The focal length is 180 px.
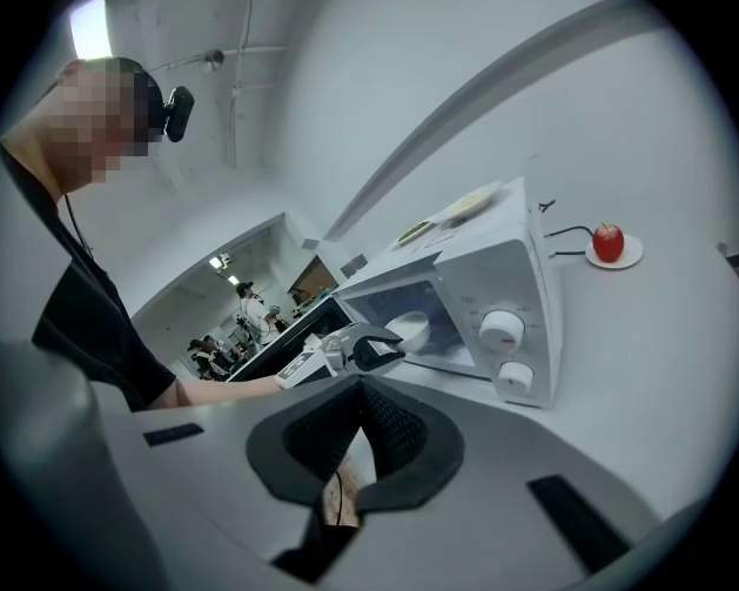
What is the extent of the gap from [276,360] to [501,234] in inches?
18.87

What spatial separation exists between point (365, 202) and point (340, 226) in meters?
0.589

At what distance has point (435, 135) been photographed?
34.70 inches

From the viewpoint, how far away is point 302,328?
16.91 inches

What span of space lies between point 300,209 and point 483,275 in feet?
8.976

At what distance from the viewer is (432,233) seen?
0.920 ft

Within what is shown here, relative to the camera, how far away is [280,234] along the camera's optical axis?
3.473 meters

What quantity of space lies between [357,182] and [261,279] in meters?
4.732

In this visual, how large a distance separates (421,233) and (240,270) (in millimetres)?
5848

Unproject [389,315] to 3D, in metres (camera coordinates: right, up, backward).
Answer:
(0.061, -0.061, -0.535)

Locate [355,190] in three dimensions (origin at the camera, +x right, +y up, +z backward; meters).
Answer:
(-0.130, 0.972, -1.498)

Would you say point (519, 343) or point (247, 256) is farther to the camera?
point (247, 256)

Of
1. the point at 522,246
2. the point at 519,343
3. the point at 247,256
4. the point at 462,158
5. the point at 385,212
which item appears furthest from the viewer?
the point at 247,256

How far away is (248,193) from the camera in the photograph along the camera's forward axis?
6.492 feet

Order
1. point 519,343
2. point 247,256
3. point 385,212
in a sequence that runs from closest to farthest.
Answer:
1. point 519,343
2. point 385,212
3. point 247,256

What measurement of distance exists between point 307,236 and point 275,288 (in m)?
3.444

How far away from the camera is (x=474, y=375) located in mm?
293

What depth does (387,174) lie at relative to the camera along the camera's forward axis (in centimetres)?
131.4

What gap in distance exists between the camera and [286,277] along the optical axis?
15.967ft

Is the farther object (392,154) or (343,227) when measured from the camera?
(343,227)

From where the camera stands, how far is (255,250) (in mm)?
4359

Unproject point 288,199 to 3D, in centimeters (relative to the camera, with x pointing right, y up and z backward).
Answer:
(-118.9, 141.0, -226.6)

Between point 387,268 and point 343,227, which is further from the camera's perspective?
point 343,227
